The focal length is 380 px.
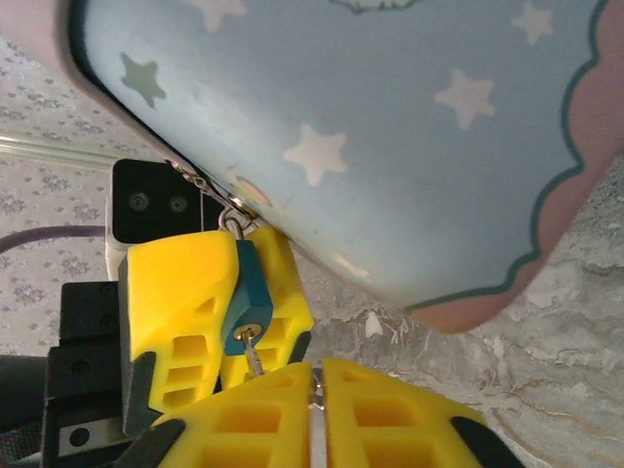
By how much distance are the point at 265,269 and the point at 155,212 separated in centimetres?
8.3

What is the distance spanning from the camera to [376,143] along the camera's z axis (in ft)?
0.14

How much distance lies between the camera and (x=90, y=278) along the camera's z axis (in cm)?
73.4

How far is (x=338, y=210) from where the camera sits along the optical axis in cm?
4.7

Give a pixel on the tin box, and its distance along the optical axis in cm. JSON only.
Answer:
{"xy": [390, 146], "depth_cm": 4.2}

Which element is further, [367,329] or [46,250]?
[46,250]

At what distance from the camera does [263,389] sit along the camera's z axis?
0.07m

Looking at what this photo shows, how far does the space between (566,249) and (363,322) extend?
0.16m

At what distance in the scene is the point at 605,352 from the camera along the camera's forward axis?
127 mm

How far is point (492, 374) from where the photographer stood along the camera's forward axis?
16.8cm

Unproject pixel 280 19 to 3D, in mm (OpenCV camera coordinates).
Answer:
(-4, -23, 40)

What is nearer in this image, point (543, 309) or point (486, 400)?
point (543, 309)

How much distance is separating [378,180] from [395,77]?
0.01 metres

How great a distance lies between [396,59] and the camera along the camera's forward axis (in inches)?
1.58

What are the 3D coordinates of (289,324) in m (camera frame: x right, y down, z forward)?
(-0.007, 0.027, 0.113)

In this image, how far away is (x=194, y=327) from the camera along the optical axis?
3.79 inches

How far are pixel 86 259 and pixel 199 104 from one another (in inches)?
32.43

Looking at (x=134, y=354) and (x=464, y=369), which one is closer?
(x=134, y=354)
